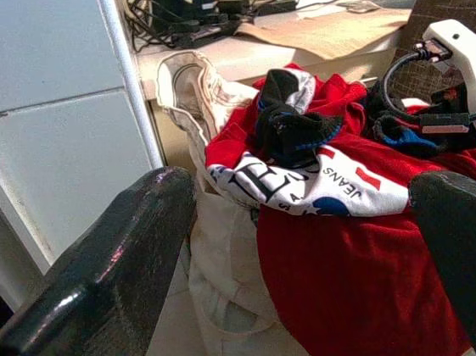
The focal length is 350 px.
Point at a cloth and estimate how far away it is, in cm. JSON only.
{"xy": [355, 287], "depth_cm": 26.0}
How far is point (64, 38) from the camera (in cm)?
28.2
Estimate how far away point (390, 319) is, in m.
0.26
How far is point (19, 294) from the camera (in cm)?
36.0
